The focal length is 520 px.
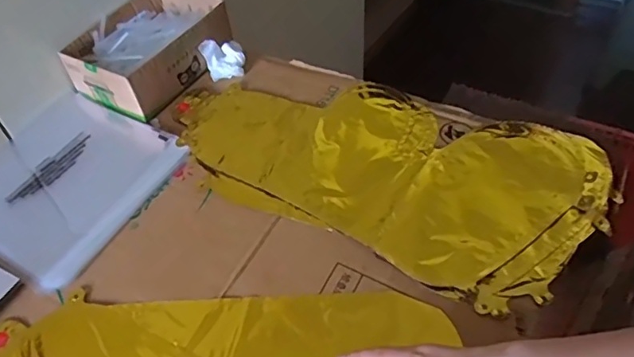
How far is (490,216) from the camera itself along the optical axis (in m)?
0.52

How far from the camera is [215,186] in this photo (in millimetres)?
563

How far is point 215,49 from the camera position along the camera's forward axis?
2.199 ft

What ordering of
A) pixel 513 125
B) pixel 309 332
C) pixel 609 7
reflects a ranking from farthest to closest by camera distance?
pixel 609 7, pixel 513 125, pixel 309 332

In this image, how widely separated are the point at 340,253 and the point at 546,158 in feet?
0.80

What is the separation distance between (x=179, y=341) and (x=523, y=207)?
35.0cm

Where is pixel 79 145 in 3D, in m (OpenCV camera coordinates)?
(-0.289, -0.040, 0.619)

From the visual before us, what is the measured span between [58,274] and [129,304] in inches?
3.46

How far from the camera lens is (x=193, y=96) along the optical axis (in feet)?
2.13

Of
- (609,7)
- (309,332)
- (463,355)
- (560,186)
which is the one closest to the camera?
(463,355)

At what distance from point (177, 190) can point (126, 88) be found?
0.14m

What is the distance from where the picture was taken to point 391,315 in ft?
1.52

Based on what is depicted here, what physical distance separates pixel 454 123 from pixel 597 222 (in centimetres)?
17.5

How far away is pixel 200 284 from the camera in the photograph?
1.597 ft

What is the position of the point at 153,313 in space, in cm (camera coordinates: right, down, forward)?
(-14.5, 11.9, 46.5)

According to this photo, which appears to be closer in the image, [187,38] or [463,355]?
[463,355]

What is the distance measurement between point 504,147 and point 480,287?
176 millimetres

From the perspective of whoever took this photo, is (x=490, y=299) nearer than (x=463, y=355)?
No

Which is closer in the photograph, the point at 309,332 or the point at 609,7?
the point at 309,332

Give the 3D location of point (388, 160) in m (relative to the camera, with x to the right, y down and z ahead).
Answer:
(0.078, -0.020, 0.576)

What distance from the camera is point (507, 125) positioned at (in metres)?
0.61

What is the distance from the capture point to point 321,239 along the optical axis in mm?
512

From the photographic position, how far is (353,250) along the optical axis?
1.640 feet
